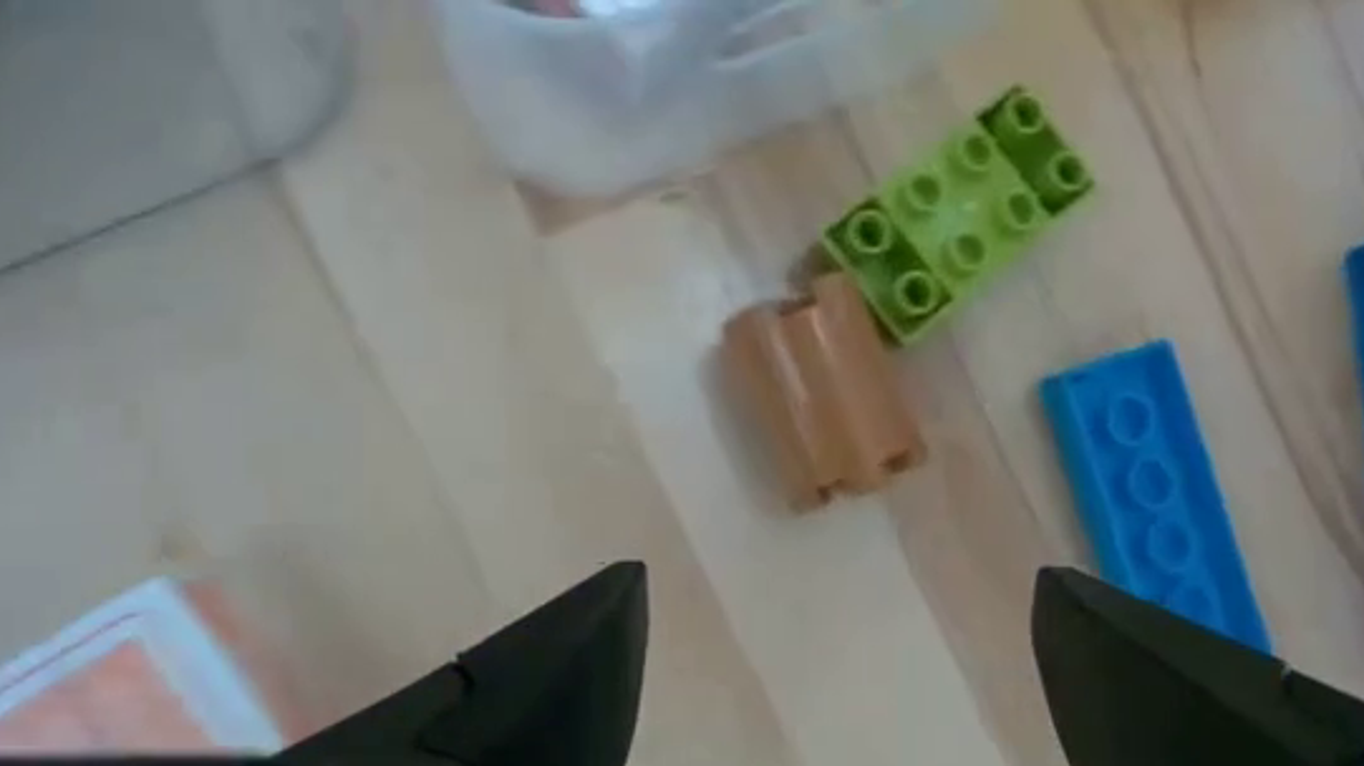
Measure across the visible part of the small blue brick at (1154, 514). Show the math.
Real size ≈ 3.4 cm
Edges: (1090, 536), (1220, 493)
Apparent size = √((1220 - 1090)² + (536 - 493)²) = 137 px
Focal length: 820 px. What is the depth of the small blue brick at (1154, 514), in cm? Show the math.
Depth = focal length × real size / apparent size = 820 × 3.4 / 137 = 20.4 cm
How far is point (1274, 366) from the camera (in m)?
0.223
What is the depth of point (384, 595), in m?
0.171
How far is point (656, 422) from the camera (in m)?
0.185
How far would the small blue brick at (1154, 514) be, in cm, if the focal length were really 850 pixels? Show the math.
Depth = focal length × real size / apparent size = 850 × 3.4 / 137 = 21.1 cm
